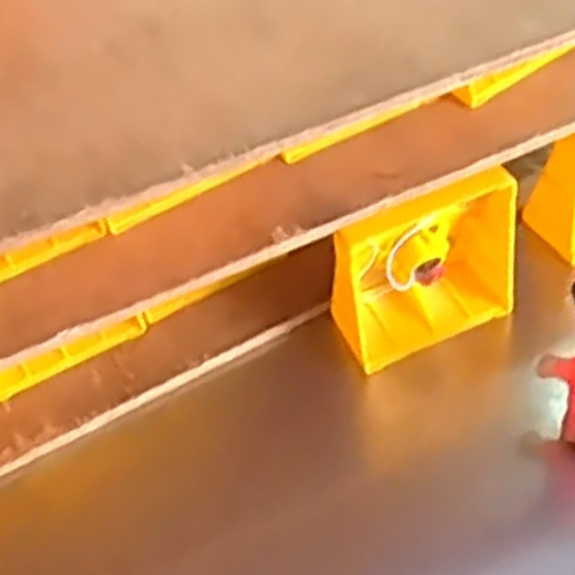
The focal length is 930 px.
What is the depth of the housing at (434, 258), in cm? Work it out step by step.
Opposite edges: (330, 310), (515, 229)
Real size ≈ 9.6 cm
Apparent size = √((515 − 330)² + (310 − 229)²) = 202 px
Depth = focal length × real size ÷ apparent size = 930 × 9.6 ÷ 202 = 44.2 cm
